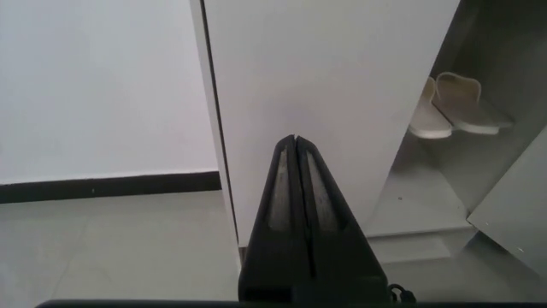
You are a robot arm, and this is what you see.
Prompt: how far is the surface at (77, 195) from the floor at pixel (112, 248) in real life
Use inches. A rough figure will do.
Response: Approximately 8 in.

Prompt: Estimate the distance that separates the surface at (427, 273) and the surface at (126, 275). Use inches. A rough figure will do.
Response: Approximately 27 in.

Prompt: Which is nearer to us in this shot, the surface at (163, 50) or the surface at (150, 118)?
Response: The surface at (163, 50).

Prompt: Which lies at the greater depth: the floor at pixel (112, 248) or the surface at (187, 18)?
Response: The floor at pixel (112, 248).

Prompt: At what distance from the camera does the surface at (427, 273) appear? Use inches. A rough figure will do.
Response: Approximately 25 in.

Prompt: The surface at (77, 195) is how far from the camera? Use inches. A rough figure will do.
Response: Approximately 29 in.

